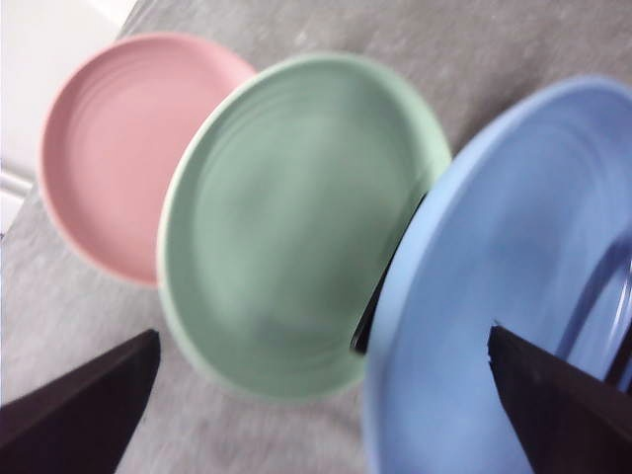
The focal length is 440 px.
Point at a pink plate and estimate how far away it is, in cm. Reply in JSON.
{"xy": [125, 116], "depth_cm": 35.6}
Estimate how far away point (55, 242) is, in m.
0.643
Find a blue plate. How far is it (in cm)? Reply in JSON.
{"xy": [516, 242], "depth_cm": 18.5}
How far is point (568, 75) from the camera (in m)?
0.326
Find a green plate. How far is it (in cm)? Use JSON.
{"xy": [299, 183], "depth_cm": 25.7}
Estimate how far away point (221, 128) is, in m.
0.217
